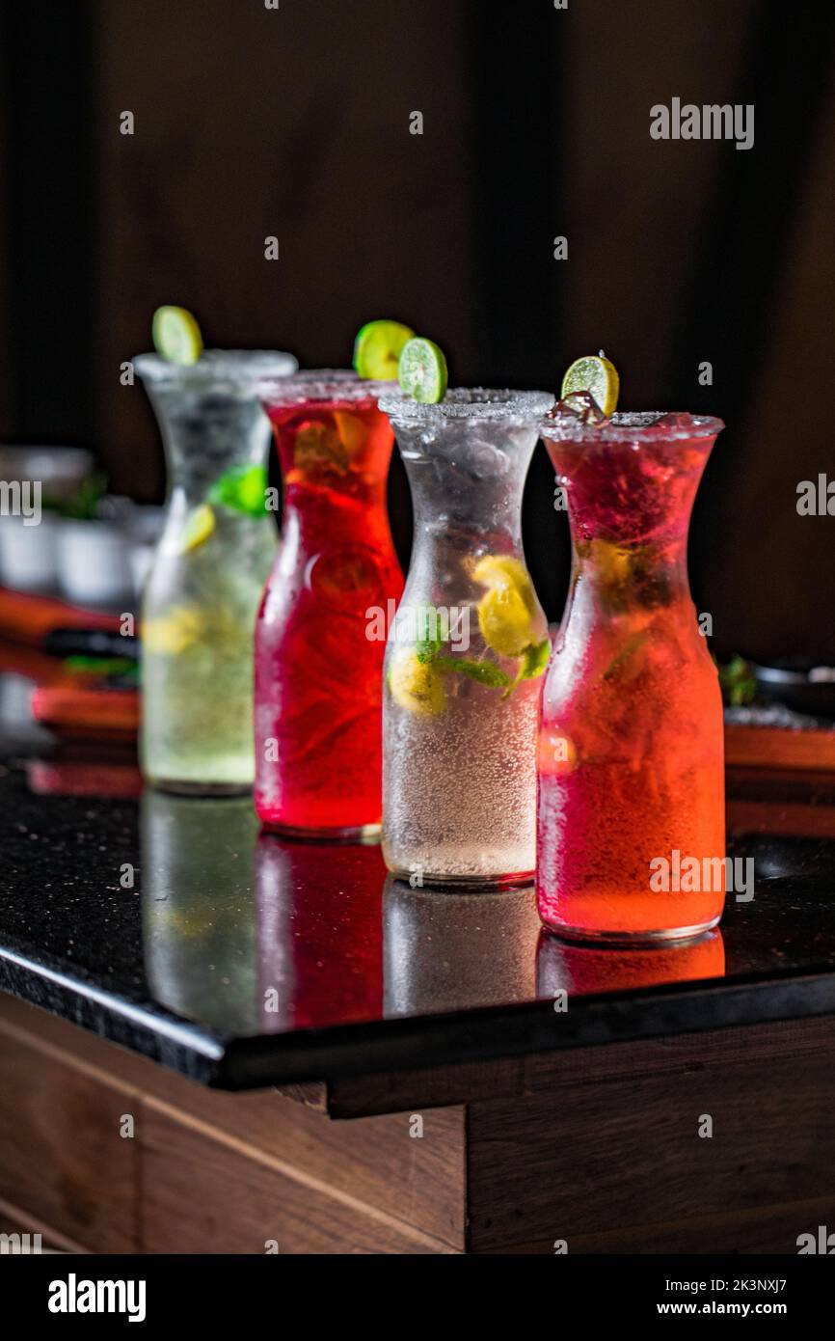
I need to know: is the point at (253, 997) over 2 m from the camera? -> no
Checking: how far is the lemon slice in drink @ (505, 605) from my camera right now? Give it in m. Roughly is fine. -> The lemon slice in drink @ (505, 605) sits about 1.5 m away.
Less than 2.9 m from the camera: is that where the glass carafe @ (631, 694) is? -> yes
